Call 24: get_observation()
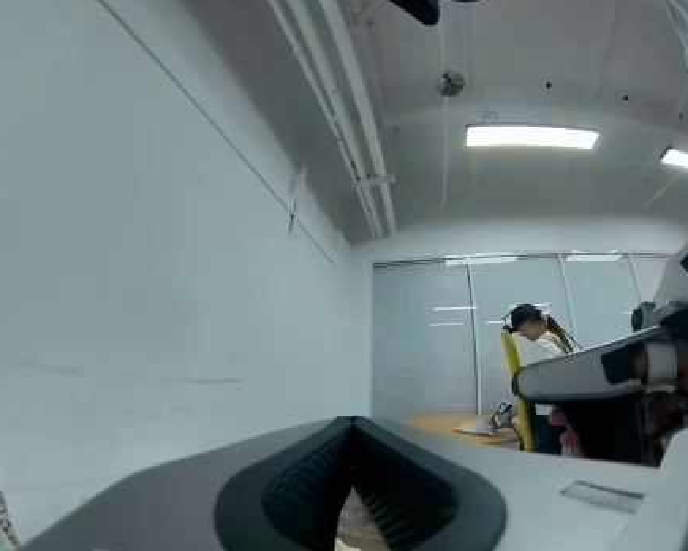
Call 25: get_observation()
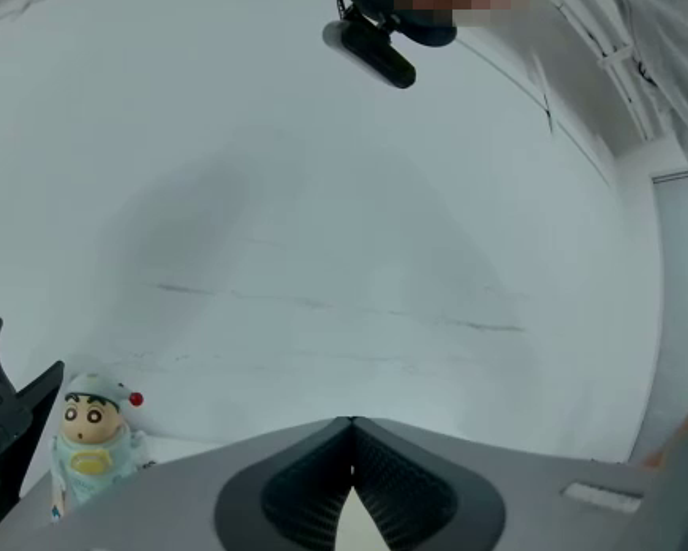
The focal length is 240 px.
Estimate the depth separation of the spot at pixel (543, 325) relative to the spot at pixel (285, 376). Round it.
27 centimetres
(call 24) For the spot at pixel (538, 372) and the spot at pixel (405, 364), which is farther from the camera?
the spot at pixel (405, 364)
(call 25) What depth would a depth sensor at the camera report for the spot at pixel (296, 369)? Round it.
43 centimetres
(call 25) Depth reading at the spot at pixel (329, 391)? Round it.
45 centimetres
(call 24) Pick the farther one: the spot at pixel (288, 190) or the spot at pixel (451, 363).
the spot at pixel (451, 363)
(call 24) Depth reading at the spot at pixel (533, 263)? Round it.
219 centimetres
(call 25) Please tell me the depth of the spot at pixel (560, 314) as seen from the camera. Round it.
74 centimetres
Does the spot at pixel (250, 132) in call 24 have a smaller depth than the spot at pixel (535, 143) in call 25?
no
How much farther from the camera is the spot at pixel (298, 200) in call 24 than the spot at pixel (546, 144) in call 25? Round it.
92 centimetres
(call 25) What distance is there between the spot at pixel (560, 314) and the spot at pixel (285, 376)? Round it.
103 centimetres
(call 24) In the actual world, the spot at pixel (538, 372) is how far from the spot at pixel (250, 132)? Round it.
160 centimetres
